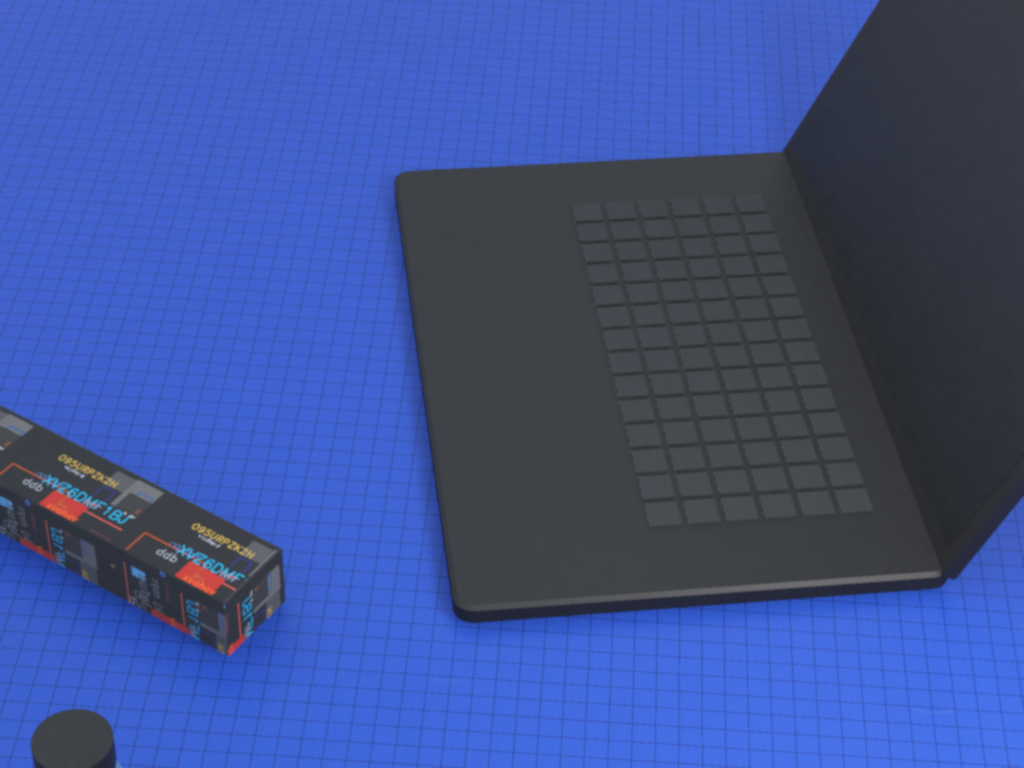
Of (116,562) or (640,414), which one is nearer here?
(116,562)

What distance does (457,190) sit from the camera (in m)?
1.255

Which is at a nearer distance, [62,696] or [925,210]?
[62,696]

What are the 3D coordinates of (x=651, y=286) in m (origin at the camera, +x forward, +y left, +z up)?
(1.190, -0.076, 0.053)

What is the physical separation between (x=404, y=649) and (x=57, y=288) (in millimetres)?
329

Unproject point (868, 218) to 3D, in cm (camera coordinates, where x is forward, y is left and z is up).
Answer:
(118.1, -19.4, 9.0)

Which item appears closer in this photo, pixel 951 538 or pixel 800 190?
pixel 951 538

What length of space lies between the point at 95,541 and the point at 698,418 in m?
0.312

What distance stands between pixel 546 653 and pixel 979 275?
0.285 m

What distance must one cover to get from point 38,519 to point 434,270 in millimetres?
281

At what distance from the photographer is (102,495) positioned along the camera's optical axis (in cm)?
102.3

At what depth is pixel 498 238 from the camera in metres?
1.221

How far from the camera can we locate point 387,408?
1129mm

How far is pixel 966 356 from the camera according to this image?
1.060 m

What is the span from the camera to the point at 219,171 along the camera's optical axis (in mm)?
1284

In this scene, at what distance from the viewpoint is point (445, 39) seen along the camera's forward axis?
55.10 inches

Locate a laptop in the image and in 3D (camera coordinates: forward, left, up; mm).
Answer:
(737, 345), at (1154, -120, 20)

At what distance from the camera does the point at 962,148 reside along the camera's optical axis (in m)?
1.112
